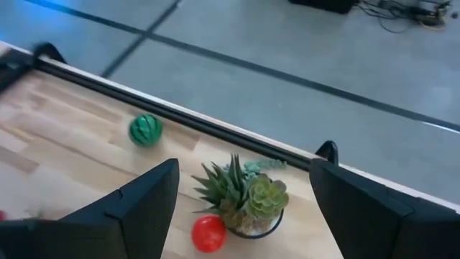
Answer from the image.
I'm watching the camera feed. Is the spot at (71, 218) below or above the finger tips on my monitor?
below

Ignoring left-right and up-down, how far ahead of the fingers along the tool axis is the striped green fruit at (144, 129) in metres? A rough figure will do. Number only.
0.30

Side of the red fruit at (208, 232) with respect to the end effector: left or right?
left

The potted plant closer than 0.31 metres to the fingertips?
yes

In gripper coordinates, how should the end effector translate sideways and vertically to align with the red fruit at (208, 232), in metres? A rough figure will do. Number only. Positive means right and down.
[-0.04, 0.21]

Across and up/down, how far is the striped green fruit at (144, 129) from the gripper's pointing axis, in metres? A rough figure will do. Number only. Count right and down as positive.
[-0.16, 0.09]

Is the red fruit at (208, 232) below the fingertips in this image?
yes

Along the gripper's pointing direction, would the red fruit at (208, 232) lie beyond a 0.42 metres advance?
no

